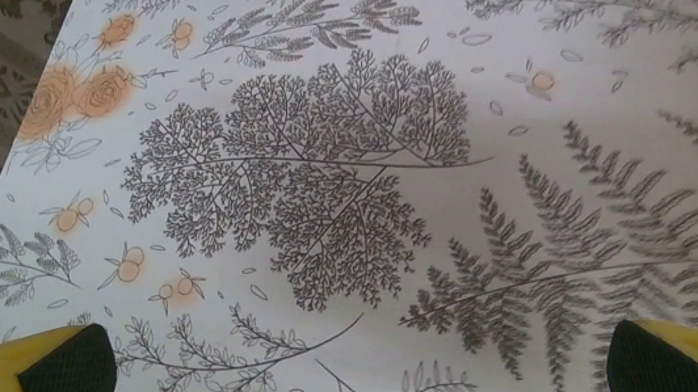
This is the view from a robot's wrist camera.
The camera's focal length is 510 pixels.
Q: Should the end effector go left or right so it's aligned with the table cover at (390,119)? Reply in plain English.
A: With respect to the fingers, the table cover at (390,119) is located on the right.
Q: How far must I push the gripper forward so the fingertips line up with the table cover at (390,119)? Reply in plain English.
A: For the fingertips to be even with the table cover at (390,119), the arm must advance 0.120 meters.
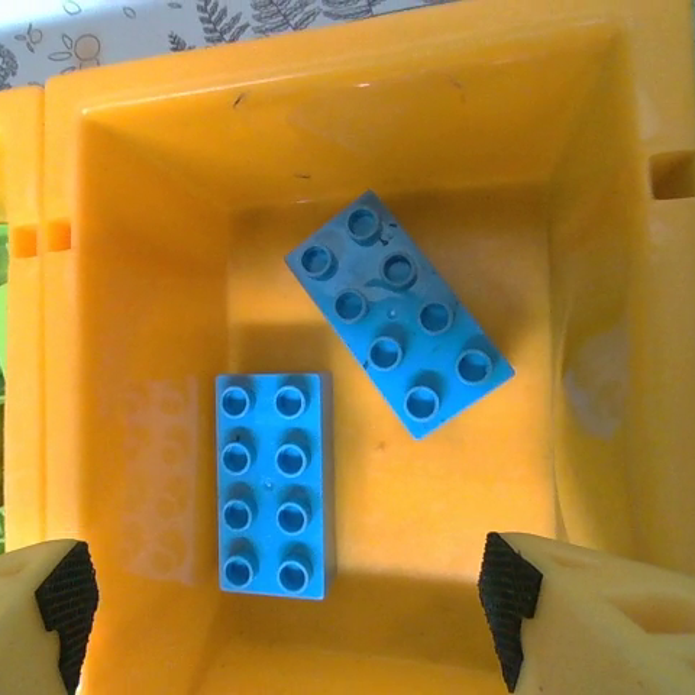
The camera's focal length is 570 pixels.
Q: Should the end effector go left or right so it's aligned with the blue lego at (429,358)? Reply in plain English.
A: With respect to the fingers, the blue lego at (429,358) is located on the right.
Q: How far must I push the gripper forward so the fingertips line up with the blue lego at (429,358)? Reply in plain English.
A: For the fingertips to be even with the blue lego at (429,358), the arm must advance 0.064 meters.
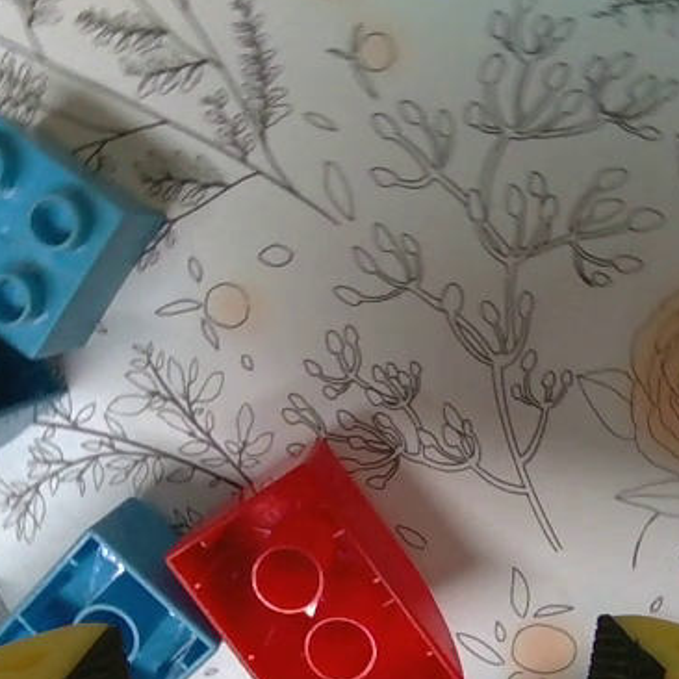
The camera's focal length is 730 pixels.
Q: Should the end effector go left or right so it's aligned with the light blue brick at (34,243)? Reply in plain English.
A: With respect to the fingers, the light blue brick at (34,243) is located on the left.
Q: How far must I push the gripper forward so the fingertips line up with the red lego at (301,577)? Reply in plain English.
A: For the fingertips to be even with the red lego at (301,577), the arm must advance 0.031 meters.
